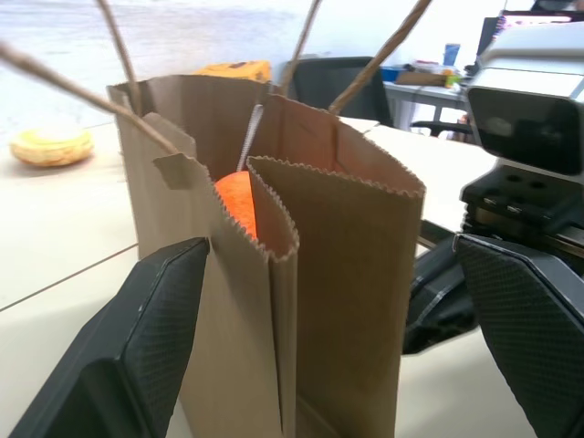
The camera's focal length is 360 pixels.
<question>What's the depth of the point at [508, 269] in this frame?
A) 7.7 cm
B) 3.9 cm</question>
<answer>A</answer>
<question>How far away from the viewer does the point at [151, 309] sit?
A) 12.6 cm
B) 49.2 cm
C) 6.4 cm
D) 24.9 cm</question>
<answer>C</answer>
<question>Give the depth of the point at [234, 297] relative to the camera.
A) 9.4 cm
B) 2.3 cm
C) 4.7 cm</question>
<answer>A</answer>
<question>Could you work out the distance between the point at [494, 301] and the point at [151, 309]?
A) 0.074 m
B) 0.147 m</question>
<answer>A</answer>
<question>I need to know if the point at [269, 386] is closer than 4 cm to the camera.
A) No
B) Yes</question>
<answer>A</answer>
